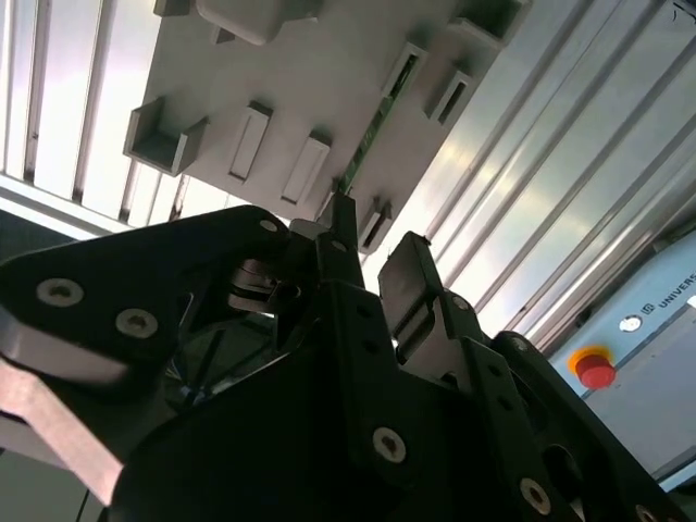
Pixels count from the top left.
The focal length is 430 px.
Ignore everything else; how wide is the red button seen at [595, 370]?
A. 28mm
B. 15mm
Answer: A
How far back from the lens is the red button seen at [595, 370]?
A. 774mm
B. 360mm
C. 1664mm
D. 3579mm
Answer: B
